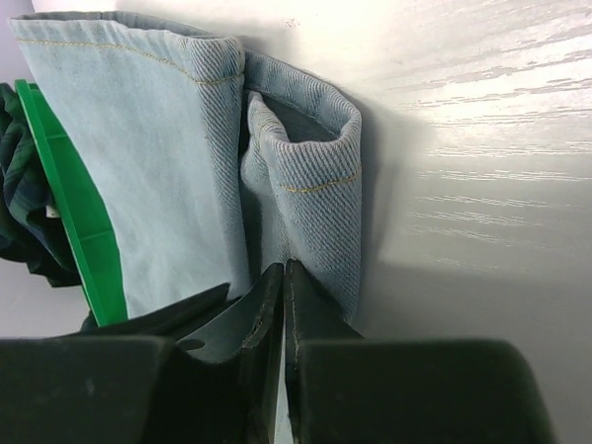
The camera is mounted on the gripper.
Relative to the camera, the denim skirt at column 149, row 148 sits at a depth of 19.8 cm.
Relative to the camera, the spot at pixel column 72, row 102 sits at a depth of 21.7 cm.
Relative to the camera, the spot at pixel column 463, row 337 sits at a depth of 9.5 cm.
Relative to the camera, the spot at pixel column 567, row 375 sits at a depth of 7.7 cm.
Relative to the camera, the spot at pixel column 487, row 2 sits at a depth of 7.1 cm.
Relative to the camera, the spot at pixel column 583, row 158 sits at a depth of 6.6 cm.
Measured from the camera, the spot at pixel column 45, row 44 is 19.4 cm away.
